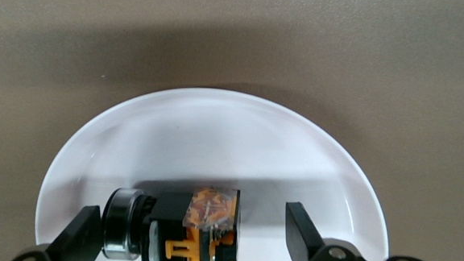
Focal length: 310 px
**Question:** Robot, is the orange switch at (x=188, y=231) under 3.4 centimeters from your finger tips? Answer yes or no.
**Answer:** yes

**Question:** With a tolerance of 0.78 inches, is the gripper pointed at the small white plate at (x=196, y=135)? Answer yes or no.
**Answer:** no

